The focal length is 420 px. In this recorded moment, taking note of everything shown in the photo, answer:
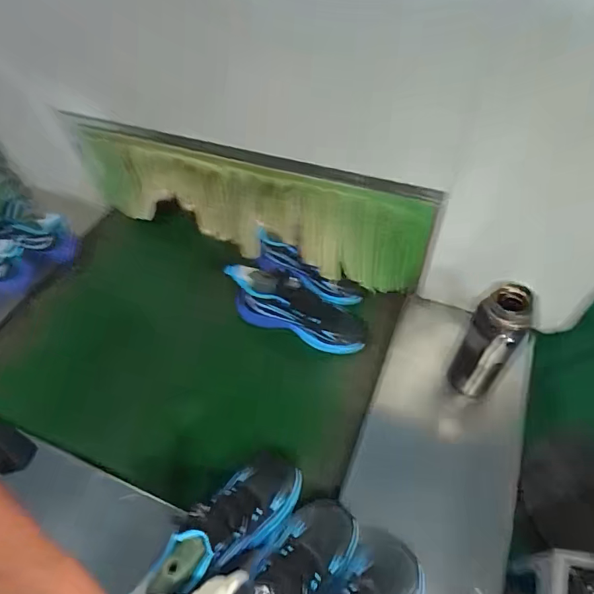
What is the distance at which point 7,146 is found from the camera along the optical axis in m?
1.032

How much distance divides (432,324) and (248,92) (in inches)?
23.52

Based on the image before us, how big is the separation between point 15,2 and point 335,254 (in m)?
0.735

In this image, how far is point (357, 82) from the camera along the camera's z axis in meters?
0.666

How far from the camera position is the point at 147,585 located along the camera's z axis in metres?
0.474

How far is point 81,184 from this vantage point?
1.017 metres

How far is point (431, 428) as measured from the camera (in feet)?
2.649

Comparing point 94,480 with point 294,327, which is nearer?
point 94,480

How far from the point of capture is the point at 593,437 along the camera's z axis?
1114mm

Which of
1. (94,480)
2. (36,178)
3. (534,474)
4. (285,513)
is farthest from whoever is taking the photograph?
(534,474)

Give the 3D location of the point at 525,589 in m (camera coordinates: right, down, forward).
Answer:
(0.386, 0.492, 0.703)

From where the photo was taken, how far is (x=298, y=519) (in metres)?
0.582

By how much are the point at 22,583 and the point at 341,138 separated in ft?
2.616

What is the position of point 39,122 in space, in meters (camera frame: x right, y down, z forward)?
(-0.549, -0.371, 0.914)

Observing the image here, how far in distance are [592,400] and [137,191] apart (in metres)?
1.197

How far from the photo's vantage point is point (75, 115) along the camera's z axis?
0.876m

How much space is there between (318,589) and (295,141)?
2.620 ft

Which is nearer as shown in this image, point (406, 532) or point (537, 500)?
point (406, 532)

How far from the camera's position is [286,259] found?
0.875m

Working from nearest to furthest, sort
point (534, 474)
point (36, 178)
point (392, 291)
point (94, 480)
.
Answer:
point (94, 480) < point (392, 291) < point (36, 178) < point (534, 474)

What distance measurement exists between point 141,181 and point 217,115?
8.57 inches

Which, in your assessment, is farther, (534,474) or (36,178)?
(534,474)

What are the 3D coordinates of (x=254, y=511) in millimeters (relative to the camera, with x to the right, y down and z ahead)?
(-58, 290, 567)
